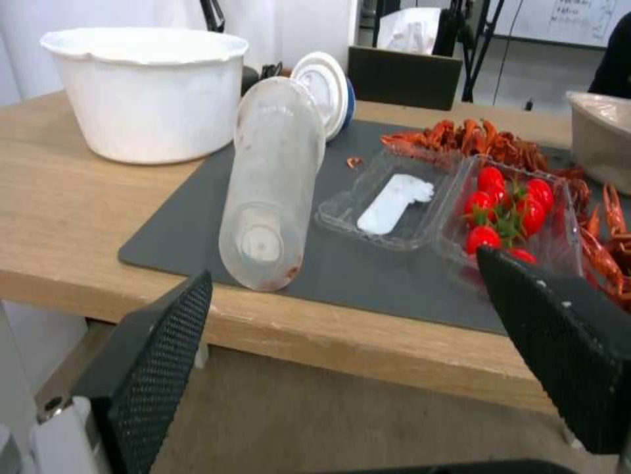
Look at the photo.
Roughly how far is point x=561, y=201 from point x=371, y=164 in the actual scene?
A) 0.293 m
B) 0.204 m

B)

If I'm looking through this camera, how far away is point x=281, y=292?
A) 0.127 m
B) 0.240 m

B)

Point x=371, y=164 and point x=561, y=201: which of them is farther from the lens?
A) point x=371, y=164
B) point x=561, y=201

A)

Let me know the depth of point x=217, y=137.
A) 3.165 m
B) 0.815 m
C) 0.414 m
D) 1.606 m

C)

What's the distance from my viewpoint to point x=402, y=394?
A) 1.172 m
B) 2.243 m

A)

